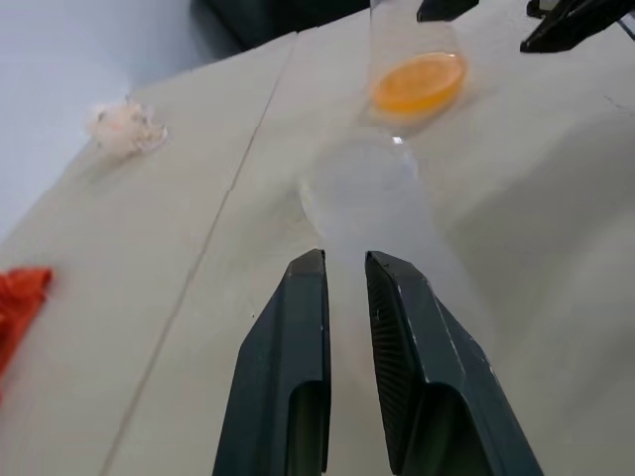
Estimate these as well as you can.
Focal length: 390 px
Q1. Please tell me the depth of the orange liquid near [419, 81] as seen from the camera.
A1. Around 39.4 cm.

Q2. What is the depth value of the point at [255, 179]?
A2. 43.8 cm or so.

Q3. distance camera the point at [474, 364]
A3. Close to 6.1 cm.

Q4. What is the distance between the camera and the point at [192, 315]?
A4. The point at [192, 315] sits about 32.0 cm away.

Q5. i need the depth for the point at [256, 323]
A5. Roughly 6.9 cm from the viewpoint.

Q6. What is the depth value of the point at [483, 367]?
A6. The camera is 6.1 cm from the point at [483, 367].

Q7. Work out whether the point at [195, 264] or the point at [244, 179] is the more distant one.
A7. The point at [244, 179] is more distant.

